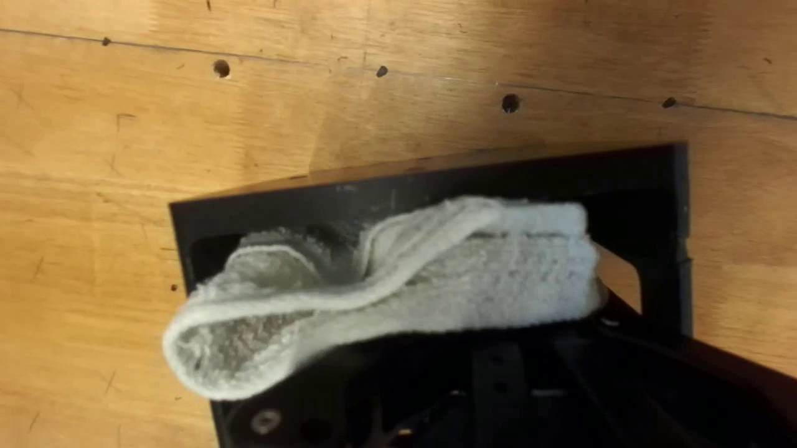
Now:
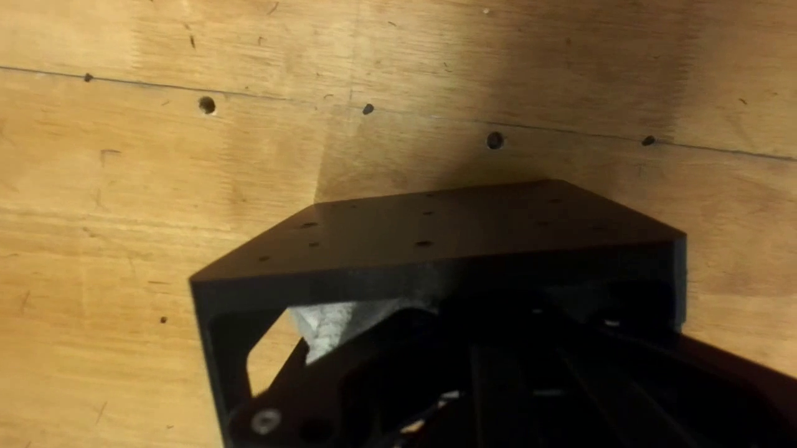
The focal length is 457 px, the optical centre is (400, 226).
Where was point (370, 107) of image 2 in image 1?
[383, 69]
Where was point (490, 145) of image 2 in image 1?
[506, 108]
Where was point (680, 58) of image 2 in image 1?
[702, 17]
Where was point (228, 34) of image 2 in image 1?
out of view
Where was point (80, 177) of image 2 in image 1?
[95, 141]
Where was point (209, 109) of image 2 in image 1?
[223, 73]
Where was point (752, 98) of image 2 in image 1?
[777, 57]
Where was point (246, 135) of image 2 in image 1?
[259, 99]
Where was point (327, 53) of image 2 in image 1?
[342, 15]
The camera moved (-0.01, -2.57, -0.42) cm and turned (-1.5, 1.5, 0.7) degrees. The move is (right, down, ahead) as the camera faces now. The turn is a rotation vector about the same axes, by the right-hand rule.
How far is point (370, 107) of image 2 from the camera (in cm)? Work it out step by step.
Match in image 1: (383, 69)
Lens distortion: small
With the camera's turn undone = (383, 69) rotated by (1.5, -1.5, -0.7) degrees = (369, 56)
Shift in y = 56 - 107 = -51 px
Pixels from centre = 56 - 226 = -170 px
Depth = (focal length × move down - pixels from centre × move ahead) / shift = (457 × (-2.57) - (-170) × (-0.42)) / (-51) = (-1174.49 - 71.4) / (-51) = -1245.89 / (-51) = 24.4 cm
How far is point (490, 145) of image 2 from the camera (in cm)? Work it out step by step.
Match in image 1: (506, 108)
Lens distortion: small
With the camera's turn undone = (506, 108) rotated by (1.5, -1.5, -0.7) degrees = (493, 95)
Shift in y = 95 - 145 = -50 px
Pixels from centre = 95 - 226 = -131 px
Depth = (focal length × move down - pixels from centre × move ahead) / shift = (457 × (-2.57) - (-131) × (-0.42)) / (-50) = (-1174.49 - 55.02) / (-50) = -1229.51 / (-50) = 24.6 cm
